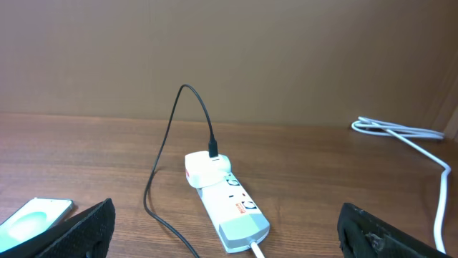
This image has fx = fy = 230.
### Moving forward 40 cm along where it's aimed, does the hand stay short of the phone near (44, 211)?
no

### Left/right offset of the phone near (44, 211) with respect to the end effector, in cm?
25.7 cm left

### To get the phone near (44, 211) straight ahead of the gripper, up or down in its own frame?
down

